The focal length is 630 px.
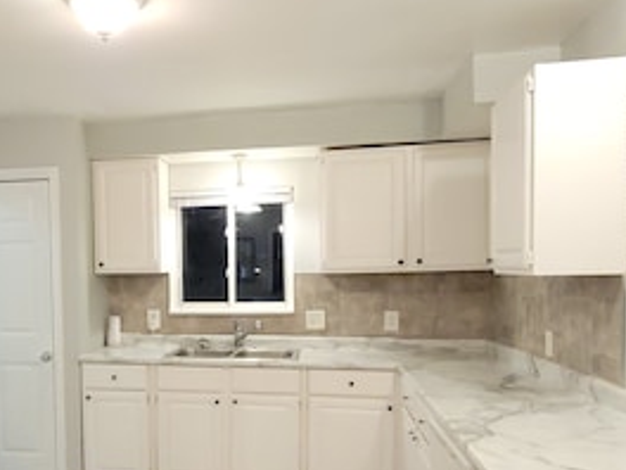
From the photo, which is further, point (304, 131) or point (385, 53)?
point (304, 131)

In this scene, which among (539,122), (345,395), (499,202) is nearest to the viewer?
(539,122)

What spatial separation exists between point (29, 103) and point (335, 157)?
6.17 feet

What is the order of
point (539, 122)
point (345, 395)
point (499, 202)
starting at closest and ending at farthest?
point (539, 122), point (499, 202), point (345, 395)

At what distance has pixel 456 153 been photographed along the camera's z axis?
13.0 feet

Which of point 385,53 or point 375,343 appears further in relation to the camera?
point 375,343

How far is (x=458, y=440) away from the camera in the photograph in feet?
7.08

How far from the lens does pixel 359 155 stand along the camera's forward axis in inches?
157

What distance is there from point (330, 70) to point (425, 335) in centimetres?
179

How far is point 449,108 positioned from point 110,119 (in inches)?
83.2

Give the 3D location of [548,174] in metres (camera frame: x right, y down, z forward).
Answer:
(0.77, -0.19, 2.42)

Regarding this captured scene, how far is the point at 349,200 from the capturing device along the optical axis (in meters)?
3.99

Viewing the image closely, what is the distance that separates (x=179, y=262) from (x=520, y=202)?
2.41 meters

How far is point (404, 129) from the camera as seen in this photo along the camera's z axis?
13.8 feet

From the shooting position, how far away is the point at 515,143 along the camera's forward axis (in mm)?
2656

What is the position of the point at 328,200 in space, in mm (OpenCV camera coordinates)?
(53, -193, 3997)

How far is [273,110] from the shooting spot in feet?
13.6

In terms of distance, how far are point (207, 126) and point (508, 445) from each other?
2835 millimetres

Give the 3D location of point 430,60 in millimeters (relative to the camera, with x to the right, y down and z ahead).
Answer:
(527, -838, 3402)

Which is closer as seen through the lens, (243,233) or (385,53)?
(385,53)

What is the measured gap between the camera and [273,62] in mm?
3253

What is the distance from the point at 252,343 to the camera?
13.7 feet

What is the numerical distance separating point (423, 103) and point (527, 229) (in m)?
1.91
